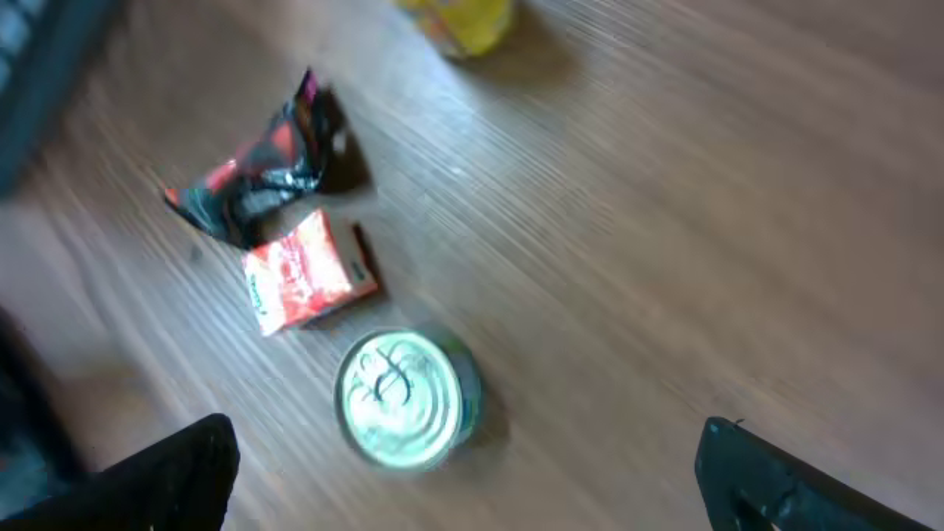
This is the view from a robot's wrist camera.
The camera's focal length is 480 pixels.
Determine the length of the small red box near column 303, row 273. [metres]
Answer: 0.076
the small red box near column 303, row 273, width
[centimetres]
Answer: 5.4
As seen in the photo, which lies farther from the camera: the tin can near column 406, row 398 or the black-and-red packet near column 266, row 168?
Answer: black-and-red packet
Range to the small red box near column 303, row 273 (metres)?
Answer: 0.276
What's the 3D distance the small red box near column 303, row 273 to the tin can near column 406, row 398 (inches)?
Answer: 3.8
